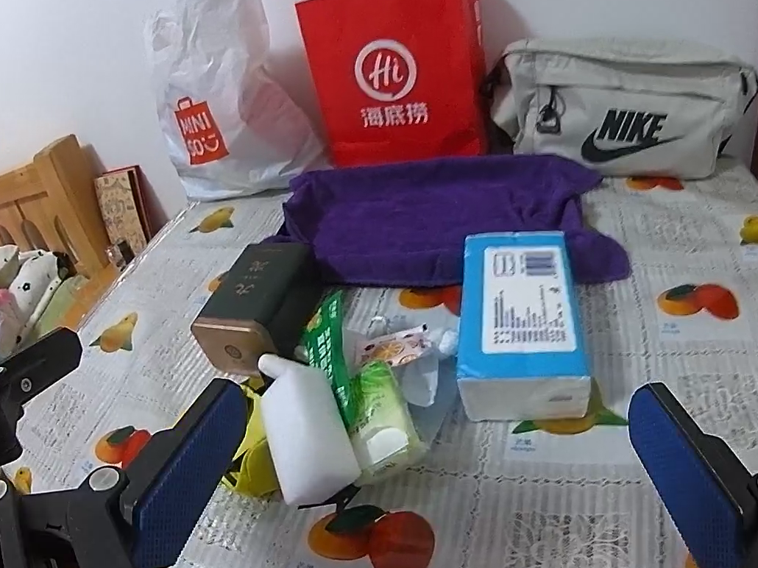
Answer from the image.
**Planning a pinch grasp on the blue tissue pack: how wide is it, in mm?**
86 millimeters

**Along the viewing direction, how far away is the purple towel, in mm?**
548 millimeters

